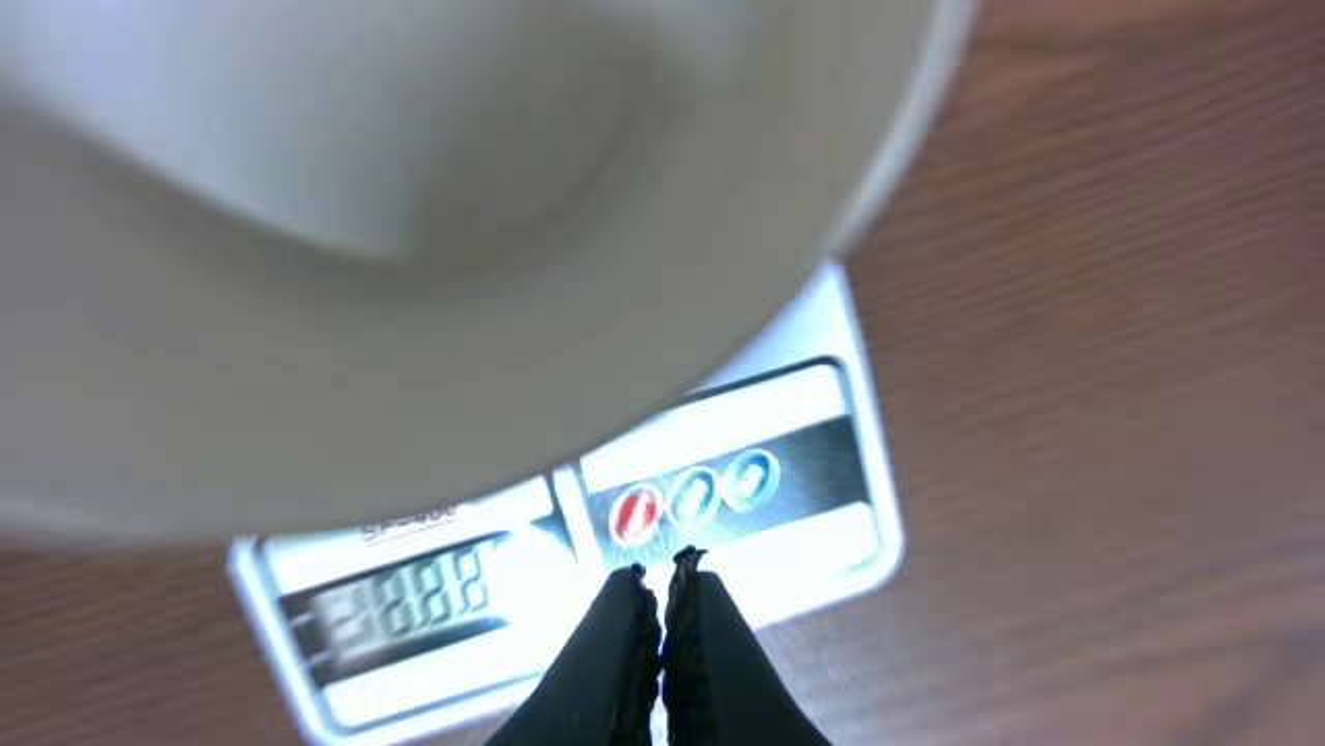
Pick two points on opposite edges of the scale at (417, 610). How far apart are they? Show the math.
Actual size: about 15.3 cm
Opposite edges: (284, 689), (876, 416)
Size in the image = sqrt((876 - 284)^2 + (689 - 416)^2) = 652 px
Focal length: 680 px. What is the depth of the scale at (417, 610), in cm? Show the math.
Depth = focal length * actual size / size in the image = 680 * 15.3 / 652 = 16.0 cm
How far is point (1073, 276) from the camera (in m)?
0.186
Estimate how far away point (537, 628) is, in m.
0.160
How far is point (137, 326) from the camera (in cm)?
9.7
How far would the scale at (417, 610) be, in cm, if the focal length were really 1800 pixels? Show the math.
Depth = focal length * actual size / size in the image = 1800 * 15.3 / 652 = 42.2 cm
